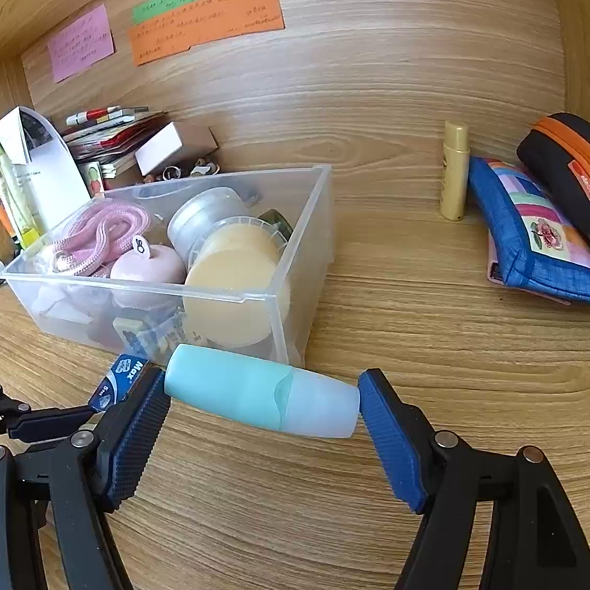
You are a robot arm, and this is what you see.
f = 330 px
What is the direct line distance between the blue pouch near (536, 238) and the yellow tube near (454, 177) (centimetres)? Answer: 13.0 centimetres
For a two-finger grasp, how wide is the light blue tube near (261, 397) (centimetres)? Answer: 2.4 centimetres
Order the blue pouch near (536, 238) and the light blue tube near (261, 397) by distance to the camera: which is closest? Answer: The light blue tube
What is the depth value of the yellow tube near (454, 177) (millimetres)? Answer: 260 millimetres
